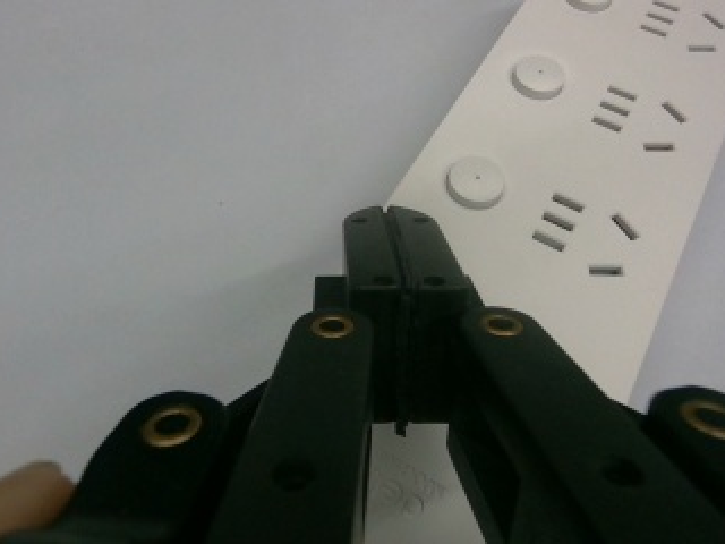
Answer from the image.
Query: From where this photo was taken, how far away is the power strip near (572,171)? Write numbers in words.
Result: thirteen centimetres
Query: From where this photo was taken, how far away is point (112,327)? Write numbers in words.
Result: fourteen centimetres
Query: From where this photo was taken, how far away is point (465,375)? Write numbers in words.
Result: eight centimetres
Query: From where this photo was taken, how far away is point (372,69)? Write numbers in words.
Result: nineteen centimetres
Query: From where this photo was taken, how far away is point (309,343)? Write numbers in words.
Result: seven centimetres
